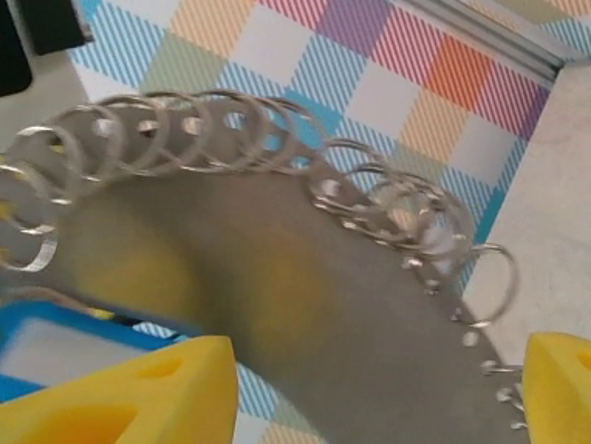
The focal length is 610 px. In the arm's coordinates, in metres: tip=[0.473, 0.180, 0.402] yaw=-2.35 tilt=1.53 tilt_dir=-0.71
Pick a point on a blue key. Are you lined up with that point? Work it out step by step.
Blue key: pixel (22, 353)
Going straight down, the gripper lands: right of the picture
Offset right in the picture ≈ -0.048 m
Offset up in the picture ≈ 0.014 m
Picture right, in the arm's axes = (cos(yaw), sin(yaw)) = (cos(-2.35), sin(-2.35)) = (-0.703, -0.711)
Picture up, in the arm's axes = (-sin(yaw), cos(yaw)) = (0.711, -0.703)
Move = offset right × picture right + offset up × picture up = -0.048 × (-0.703, -0.711) + 0.014 × (0.711, -0.703) = (0.044, 0.024) m
New position = tip + move = (0.473, 0.180) + (0.044, 0.024) = (0.517, 0.204) m
Distance to move = √(0.044² + 0.024²) = 0.050 m
Lined up (within 0.02 m)? 0.050 ≥ 0.02, so no
